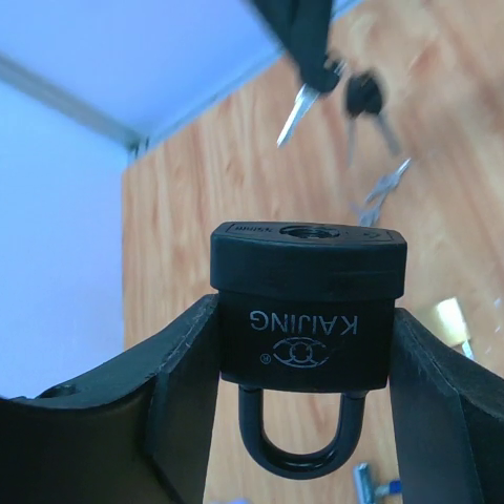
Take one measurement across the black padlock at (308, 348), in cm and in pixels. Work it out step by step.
Real size: about 8.4 cm
Opposite edges: (308, 224), (308, 478)
Size in pixels = 478 - 224 = 254 px
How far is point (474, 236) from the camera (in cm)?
47.3
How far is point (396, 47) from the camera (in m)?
0.600
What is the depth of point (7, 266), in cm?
63.3
